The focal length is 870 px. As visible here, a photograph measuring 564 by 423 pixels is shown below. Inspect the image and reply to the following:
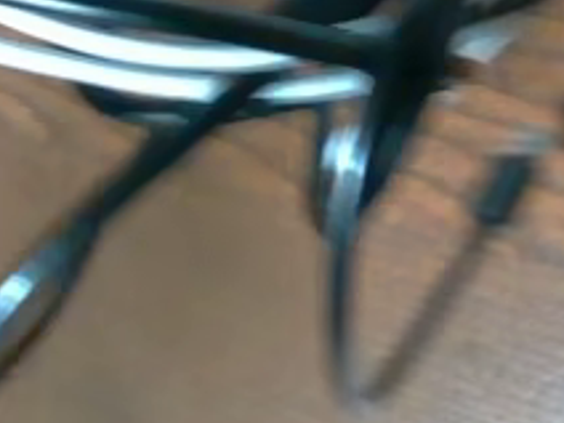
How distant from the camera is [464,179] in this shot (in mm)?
278

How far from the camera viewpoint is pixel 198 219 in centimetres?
36.2

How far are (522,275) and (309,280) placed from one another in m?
0.086

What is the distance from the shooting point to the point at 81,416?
40.3 centimetres

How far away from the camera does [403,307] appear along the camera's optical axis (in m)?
0.290

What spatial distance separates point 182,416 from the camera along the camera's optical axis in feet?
1.179

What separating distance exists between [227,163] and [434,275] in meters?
0.107

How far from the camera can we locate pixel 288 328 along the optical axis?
1.064ft

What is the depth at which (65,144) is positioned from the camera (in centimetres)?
42.4

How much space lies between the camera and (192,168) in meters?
0.365

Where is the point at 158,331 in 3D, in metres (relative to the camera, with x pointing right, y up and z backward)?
(-0.049, -0.050, -0.373)

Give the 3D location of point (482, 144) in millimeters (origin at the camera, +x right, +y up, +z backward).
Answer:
(65, 22, -274)

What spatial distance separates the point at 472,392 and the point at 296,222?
0.095 m

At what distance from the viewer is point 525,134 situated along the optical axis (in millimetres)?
265

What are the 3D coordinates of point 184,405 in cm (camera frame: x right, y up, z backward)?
(-3.8, -7.9, -35.9)
